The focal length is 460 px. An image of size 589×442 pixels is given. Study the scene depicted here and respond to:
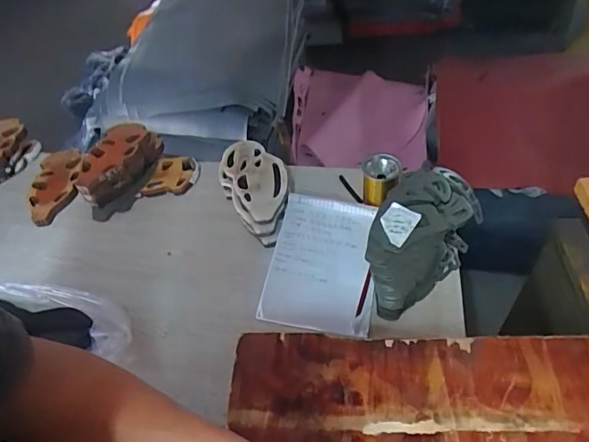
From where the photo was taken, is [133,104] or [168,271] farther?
[133,104]

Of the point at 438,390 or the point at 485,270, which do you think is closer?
the point at 438,390

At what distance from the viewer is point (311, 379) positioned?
56.8cm

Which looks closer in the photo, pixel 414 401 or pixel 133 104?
pixel 414 401

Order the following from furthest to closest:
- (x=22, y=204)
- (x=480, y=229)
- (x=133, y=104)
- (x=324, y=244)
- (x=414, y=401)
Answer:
1. (x=133, y=104)
2. (x=480, y=229)
3. (x=22, y=204)
4. (x=324, y=244)
5. (x=414, y=401)

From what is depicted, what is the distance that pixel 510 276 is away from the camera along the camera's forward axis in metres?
1.508

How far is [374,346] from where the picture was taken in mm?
592

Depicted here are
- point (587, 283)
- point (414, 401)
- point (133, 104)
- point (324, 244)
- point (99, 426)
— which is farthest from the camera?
point (133, 104)

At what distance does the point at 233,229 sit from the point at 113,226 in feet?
0.895

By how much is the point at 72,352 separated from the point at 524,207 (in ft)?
4.445

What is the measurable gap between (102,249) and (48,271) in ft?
0.363

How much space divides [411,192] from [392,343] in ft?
0.867

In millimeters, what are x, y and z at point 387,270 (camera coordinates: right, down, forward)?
(138, 74, 682)

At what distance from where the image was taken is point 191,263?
883mm

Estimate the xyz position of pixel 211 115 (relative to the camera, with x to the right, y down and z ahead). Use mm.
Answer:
(-285, -364, 1575)

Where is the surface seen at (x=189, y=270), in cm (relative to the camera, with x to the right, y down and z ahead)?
(-20.2, 9.5, 87.4)

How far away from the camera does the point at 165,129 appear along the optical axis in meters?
1.629

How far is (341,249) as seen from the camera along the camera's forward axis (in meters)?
0.874

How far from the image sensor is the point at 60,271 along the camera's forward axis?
2.998ft

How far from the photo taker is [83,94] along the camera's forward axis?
2.637 metres

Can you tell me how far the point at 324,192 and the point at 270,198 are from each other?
0.160 m

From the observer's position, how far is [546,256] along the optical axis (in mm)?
786

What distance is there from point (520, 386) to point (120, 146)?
88.3 centimetres
